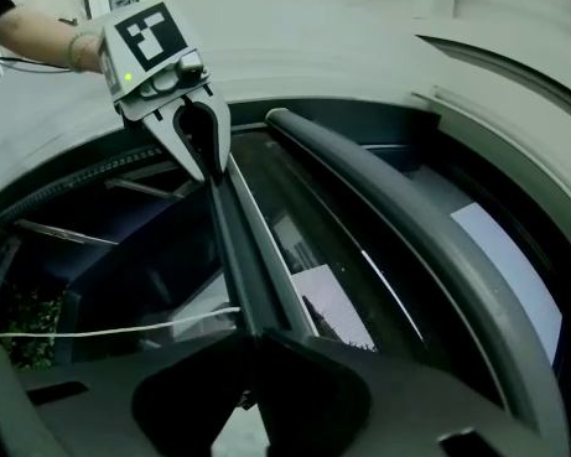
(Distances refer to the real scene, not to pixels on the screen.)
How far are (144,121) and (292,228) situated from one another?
179mm

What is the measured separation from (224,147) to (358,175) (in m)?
0.151

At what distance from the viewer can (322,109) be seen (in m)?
0.429

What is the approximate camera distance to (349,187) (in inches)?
7.26

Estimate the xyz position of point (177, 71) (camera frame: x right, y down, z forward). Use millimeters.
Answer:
(-97, -155, 132)

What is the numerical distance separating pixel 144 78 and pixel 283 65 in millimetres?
340

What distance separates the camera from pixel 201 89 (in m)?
0.168

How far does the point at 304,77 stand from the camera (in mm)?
378

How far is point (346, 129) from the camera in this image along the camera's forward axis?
48.8 cm

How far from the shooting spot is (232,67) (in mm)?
306

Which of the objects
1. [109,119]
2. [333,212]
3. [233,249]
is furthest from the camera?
[109,119]

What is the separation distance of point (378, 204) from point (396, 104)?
0.581 meters

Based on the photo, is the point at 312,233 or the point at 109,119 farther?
the point at 109,119

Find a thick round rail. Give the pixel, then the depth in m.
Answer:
[415, 223], 0.147 m

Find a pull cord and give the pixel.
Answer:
(104, 332)

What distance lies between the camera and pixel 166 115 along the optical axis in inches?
6.02

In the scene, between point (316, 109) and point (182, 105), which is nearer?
point (182, 105)

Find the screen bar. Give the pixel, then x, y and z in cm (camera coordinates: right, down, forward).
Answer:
[240, 249], at (-3.4, 1.6, 14.0)

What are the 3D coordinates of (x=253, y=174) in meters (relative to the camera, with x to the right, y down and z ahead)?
(-0.037, -0.064, 0.213)

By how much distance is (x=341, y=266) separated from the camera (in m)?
0.144
